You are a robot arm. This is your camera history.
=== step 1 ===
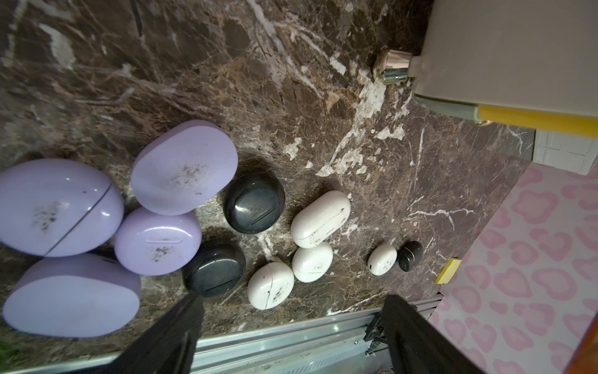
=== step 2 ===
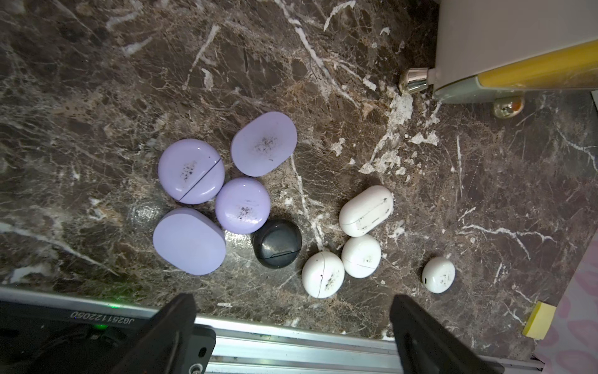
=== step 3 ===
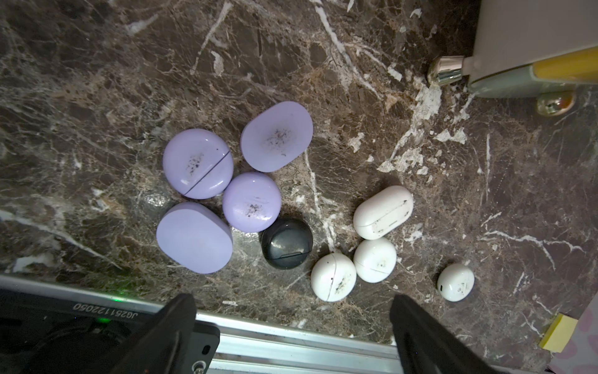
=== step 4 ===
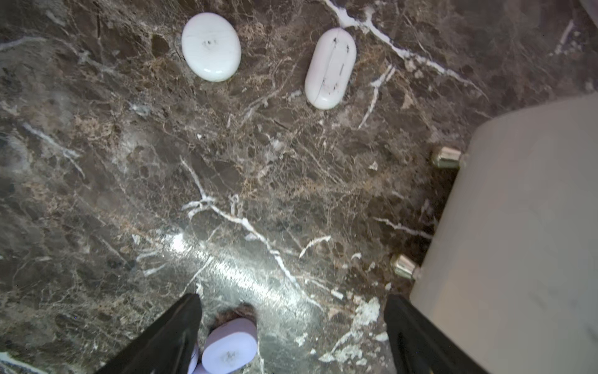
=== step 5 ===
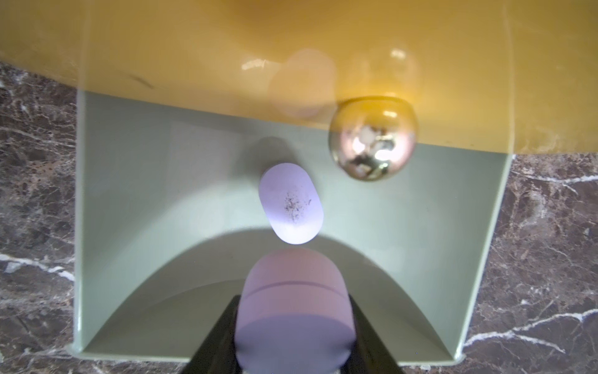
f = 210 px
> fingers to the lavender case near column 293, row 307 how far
3.3 cm
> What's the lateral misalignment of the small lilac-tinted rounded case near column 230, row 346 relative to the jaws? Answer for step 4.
left by 6.4 cm
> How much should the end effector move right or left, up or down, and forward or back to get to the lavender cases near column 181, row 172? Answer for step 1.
left by 6.0 cm / up by 4.3 cm / forward by 4.3 cm
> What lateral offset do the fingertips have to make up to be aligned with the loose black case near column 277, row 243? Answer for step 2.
left by 1.4 cm
